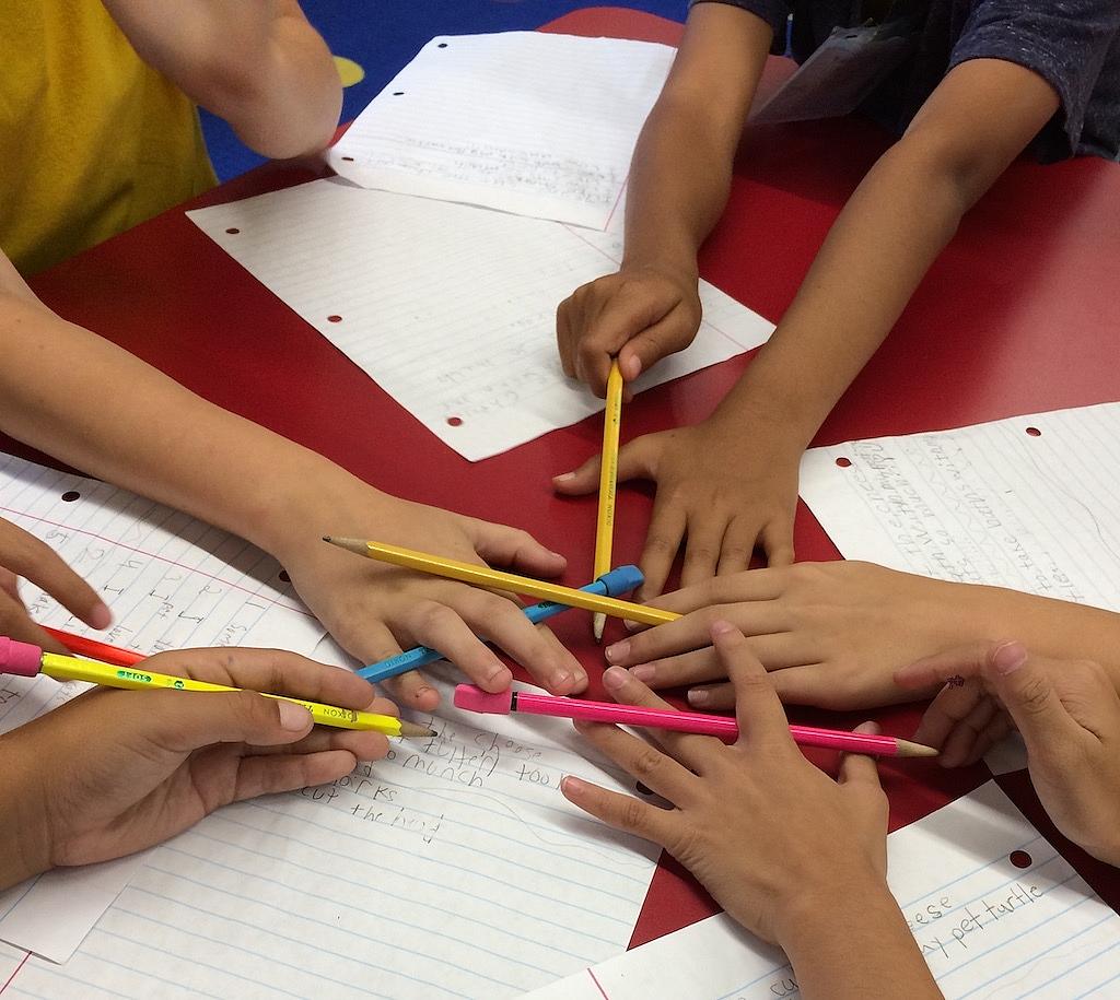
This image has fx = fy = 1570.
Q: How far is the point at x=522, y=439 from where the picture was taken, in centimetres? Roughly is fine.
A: 64 cm.
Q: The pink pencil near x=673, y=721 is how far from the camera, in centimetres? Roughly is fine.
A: 52 cm.
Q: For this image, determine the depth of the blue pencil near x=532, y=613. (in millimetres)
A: 552 mm.
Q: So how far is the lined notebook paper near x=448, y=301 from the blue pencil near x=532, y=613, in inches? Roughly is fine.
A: 8 in.
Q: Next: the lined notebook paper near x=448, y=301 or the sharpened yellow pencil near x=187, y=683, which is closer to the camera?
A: The sharpened yellow pencil.
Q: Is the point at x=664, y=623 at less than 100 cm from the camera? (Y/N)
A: Y.
